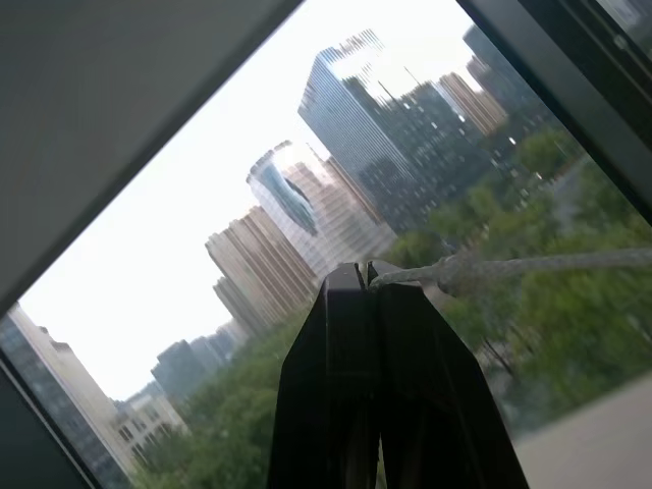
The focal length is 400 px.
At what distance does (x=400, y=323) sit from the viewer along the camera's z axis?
0.070 m

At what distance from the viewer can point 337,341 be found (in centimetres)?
6.7

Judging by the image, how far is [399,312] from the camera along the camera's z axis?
72 mm

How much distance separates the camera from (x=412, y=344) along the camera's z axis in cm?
6.6

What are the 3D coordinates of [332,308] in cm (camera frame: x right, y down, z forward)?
(0.1, 1.2, 7.4)

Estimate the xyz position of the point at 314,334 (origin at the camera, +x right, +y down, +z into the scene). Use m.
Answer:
(-0.002, 0.016, 0.070)

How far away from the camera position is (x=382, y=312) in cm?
7.3

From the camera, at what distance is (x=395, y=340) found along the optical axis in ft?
0.218

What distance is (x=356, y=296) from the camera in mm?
77

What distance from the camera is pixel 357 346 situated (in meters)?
0.066

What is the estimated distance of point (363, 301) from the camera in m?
0.076
